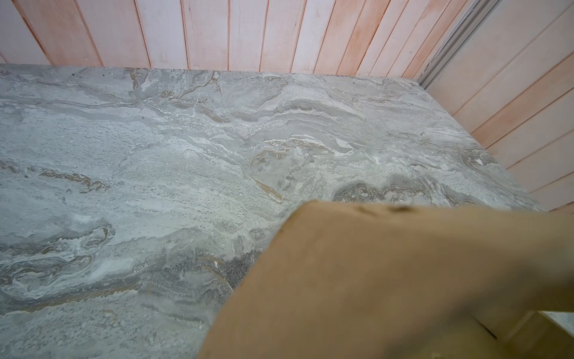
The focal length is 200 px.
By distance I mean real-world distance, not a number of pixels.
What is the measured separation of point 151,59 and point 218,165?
0.806 feet

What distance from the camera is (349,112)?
44.7cm

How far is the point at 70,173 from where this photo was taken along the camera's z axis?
0.771 ft

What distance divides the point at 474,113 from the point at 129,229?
832mm

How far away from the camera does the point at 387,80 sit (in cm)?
58.2

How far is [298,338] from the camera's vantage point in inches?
2.56

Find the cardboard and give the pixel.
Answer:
[388,280]

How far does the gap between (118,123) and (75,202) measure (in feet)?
0.392

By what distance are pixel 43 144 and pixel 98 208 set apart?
117mm

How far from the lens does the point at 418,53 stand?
580mm

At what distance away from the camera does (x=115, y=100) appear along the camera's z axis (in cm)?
30.7

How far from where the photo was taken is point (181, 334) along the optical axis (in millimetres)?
185

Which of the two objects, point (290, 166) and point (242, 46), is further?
point (242, 46)

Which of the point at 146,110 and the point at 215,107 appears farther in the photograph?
the point at 215,107

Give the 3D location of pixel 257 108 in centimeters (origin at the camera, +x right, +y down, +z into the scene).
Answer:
(-4.3, -13.4, 37.7)

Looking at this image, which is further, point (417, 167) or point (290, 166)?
point (417, 167)

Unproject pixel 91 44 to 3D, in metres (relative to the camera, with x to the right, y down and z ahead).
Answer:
(-0.301, -0.209, 0.319)

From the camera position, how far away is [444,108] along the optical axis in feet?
2.067
